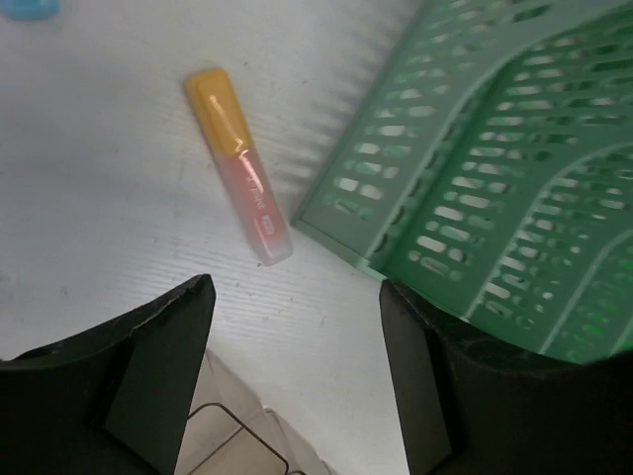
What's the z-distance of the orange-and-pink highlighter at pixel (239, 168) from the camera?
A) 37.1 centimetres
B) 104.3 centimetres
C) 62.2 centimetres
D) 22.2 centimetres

D)

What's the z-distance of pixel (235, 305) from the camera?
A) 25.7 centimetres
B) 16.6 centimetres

A)

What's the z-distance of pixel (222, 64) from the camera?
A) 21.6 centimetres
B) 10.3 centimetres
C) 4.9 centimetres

A)

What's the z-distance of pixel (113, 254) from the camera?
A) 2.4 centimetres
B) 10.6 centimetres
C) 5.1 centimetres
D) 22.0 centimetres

D)

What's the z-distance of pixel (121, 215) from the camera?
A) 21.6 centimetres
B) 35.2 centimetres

A)

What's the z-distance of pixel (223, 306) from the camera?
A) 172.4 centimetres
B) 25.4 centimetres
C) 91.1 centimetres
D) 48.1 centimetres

B)

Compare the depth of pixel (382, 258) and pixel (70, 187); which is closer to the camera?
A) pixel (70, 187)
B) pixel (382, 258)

A)

